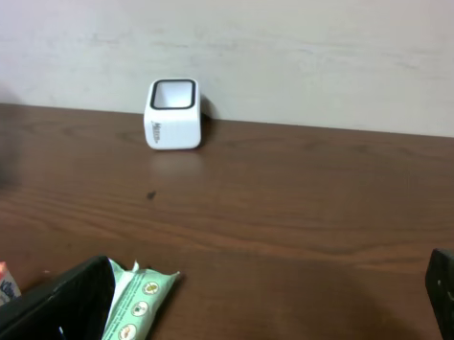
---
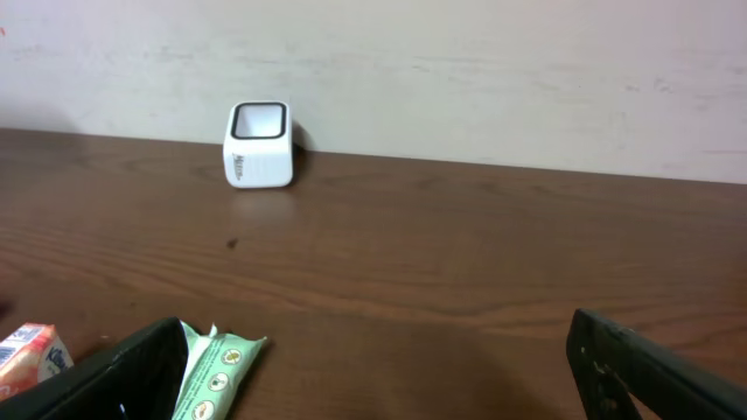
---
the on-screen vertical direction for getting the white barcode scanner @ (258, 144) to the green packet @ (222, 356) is down
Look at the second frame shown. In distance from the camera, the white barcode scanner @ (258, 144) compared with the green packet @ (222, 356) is farther.
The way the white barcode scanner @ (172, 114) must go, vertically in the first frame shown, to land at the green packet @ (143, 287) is down.
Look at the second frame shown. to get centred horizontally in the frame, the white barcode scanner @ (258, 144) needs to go right.
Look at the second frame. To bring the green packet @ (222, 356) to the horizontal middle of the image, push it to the right.
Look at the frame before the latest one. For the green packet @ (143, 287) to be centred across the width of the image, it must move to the right.
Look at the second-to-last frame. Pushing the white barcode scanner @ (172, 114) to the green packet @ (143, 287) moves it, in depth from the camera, closer
